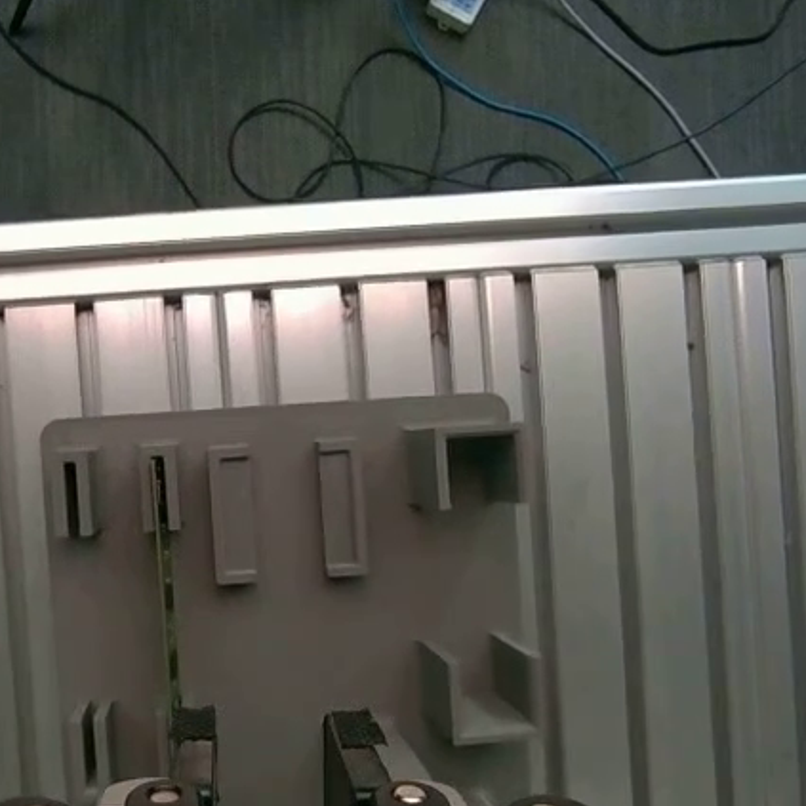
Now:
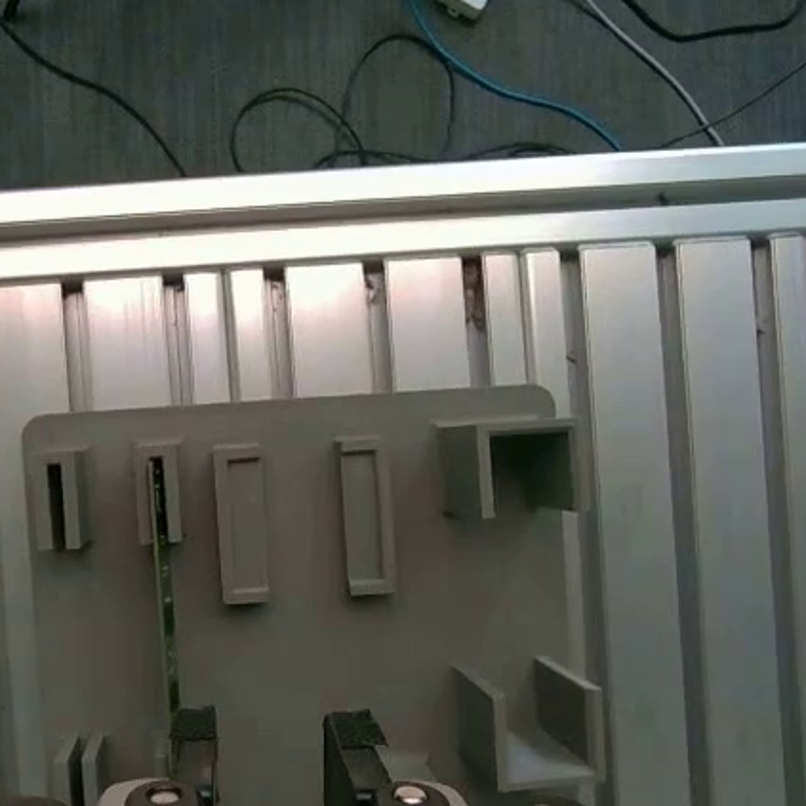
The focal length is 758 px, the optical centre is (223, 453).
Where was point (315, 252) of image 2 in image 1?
[297, 276]
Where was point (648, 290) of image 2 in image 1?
[592, 309]
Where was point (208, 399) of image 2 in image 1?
[203, 405]
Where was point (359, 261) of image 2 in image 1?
[336, 284]
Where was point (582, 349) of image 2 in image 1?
[534, 360]
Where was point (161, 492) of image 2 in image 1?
[162, 486]
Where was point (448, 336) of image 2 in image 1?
[415, 349]
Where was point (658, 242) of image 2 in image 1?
[601, 267]
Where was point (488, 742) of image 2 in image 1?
[446, 702]
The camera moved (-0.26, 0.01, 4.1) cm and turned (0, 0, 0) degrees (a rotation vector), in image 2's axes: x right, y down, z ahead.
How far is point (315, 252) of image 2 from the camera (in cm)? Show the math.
Match in image 1: (297, 276)
Lens distortion: small
Without the rotation = (297, 276) rotated by (0, 0, 0) degrees = (297, 276)
Shift in y = 276 - 252 = 24 px
Pixels from centre = 276 - 453 = -177 px
Depth = (focal length * move down - pixels from centre * move ahead) / shift = (758 * 0.01 - (-177) * 4.1) / 24 = (7.58 - (-725.7)) / 24 = 733.28 / 24 = 30.6 cm
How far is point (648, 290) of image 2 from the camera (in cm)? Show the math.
Match in image 1: (592, 309)
Lens distortion: small
Without the rotation = (592, 309) rotated by (0, 0, 0) degrees = (592, 309)
Shift in x = 592 - 648 = -56 px
Pixels from centre = 592 - 223 = 369 px
Depth = (focal length * move right - pixels from centre * move ahead) / shift = (758 * (-0.26) - 369 * 4.1) / (-56) = (-197.08 - 1512.9) / (-56) = -1709.98 / (-56) = 30.5 cm
